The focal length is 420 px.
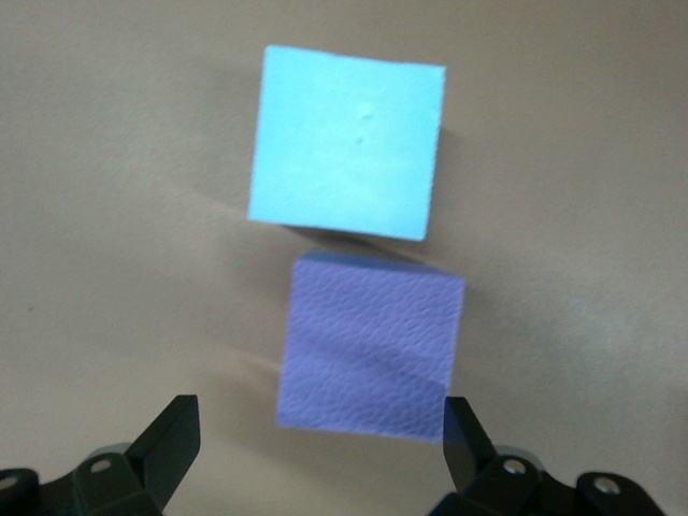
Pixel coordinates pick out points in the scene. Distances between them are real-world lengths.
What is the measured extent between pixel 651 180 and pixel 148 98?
244 mm

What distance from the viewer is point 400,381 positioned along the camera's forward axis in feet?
0.493

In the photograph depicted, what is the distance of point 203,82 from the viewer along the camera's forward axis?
19.2cm

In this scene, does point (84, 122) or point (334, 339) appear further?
point (84, 122)

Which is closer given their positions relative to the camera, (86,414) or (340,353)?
(340,353)

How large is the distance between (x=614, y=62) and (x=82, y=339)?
11.37 inches

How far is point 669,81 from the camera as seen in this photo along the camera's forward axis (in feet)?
0.651

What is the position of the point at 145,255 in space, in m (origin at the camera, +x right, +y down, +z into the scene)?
(-0.097, -0.003, 0.199)

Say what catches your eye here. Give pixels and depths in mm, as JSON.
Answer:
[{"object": "purple block", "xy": [371, 348], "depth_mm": 149}, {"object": "light blue block", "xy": [349, 145], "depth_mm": 140}]

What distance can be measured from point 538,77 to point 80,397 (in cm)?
27.1

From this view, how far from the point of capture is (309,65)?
0.137m

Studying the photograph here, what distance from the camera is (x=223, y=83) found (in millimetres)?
192

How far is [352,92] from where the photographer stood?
0.455 ft

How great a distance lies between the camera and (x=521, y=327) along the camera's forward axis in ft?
0.678

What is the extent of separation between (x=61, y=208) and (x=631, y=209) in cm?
27.5

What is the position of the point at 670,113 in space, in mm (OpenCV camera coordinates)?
(156, -72, 200)

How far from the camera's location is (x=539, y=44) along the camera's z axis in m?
0.195

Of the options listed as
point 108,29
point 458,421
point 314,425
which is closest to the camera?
point 458,421
